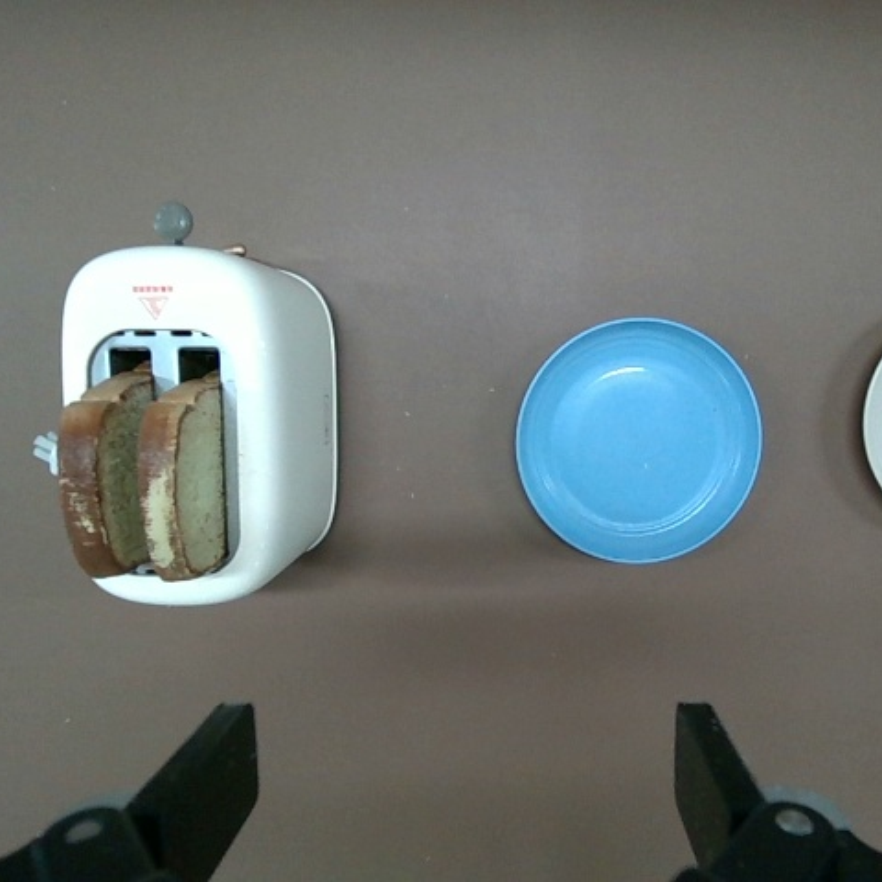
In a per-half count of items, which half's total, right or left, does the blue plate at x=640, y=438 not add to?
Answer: left
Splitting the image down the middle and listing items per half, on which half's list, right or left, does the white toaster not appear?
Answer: right
